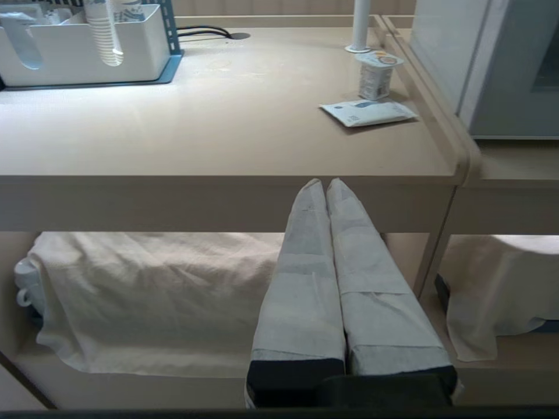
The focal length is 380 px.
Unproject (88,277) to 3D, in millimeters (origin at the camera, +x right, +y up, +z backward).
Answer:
(-395, -141, -798)

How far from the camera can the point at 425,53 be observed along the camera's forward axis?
0.667m

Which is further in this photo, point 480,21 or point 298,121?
point 298,121

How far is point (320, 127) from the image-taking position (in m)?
0.555

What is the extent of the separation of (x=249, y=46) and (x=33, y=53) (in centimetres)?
41.8

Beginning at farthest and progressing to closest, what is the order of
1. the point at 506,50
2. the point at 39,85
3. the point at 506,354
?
the point at 506,354
the point at 39,85
the point at 506,50

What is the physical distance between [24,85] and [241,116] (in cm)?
42.0

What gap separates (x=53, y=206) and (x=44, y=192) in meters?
0.022

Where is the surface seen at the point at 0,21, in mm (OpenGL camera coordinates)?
(-461, 311, -648)

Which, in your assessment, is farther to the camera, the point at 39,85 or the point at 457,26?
the point at 39,85

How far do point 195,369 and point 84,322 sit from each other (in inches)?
10.29

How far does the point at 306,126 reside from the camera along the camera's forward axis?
21.88 inches

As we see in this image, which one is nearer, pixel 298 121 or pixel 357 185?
pixel 357 185

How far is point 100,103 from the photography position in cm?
64.2

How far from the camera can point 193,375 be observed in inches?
31.26

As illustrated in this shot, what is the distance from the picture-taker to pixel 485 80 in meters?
0.448

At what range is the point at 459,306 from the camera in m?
0.816

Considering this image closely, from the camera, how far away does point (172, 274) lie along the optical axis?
0.781 meters

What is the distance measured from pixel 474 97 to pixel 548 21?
0.340 ft

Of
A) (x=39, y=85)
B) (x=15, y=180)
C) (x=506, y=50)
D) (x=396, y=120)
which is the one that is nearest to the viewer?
(x=506, y=50)

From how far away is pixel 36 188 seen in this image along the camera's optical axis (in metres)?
0.490

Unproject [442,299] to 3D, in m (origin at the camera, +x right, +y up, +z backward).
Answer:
(0.389, -0.216, -0.887)

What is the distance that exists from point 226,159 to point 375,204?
201 millimetres
